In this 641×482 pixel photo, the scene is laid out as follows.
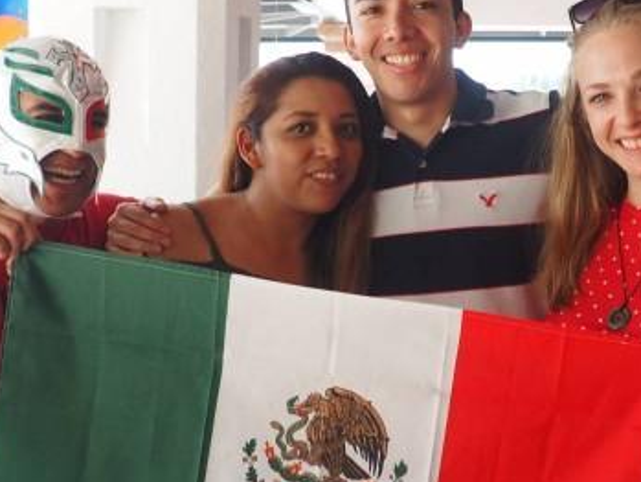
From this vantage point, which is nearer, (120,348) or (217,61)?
(120,348)

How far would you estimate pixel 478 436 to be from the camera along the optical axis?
1731 millimetres

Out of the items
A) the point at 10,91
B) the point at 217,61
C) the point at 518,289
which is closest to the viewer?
the point at 10,91

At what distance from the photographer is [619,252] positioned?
1.77m

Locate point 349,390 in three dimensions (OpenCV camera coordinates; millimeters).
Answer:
(44, 224, 1744)

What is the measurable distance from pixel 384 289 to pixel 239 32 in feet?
6.75

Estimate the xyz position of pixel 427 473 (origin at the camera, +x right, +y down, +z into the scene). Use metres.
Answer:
(0.16, 0.35, 1.75)

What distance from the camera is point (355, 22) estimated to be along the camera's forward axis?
2.09 meters

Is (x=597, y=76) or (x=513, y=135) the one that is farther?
(x=513, y=135)

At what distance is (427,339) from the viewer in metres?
1.73

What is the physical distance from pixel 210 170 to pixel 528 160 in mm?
1770

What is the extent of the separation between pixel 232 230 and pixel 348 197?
20 cm

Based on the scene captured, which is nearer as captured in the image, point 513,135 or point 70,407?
point 70,407

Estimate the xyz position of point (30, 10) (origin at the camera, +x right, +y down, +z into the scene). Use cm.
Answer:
(-91, -72, 371)

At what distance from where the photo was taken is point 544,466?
171 cm

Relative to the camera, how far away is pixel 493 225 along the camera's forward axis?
6.54ft

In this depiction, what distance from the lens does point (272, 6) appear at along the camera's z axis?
8.44 metres

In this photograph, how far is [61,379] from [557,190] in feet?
2.70

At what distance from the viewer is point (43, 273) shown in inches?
66.8

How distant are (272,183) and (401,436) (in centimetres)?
49

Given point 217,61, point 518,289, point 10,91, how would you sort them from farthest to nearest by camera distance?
point 217,61
point 518,289
point 10,91

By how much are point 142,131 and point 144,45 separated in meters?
0.27

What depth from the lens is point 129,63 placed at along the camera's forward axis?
3.71m
